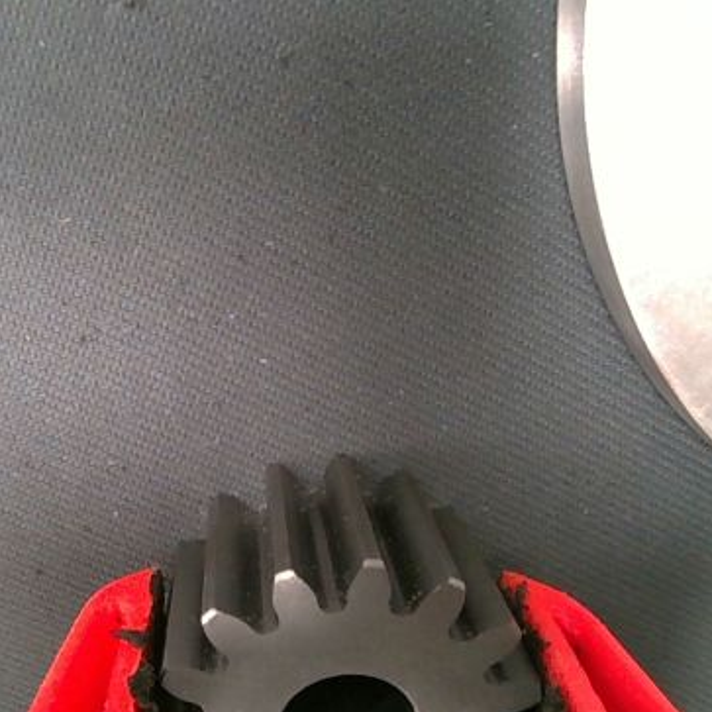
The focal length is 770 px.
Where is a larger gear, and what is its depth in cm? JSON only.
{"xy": [346, 654], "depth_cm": 7.5}
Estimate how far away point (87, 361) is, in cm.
9.3
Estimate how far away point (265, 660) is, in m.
0.075
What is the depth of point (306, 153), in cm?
8.6
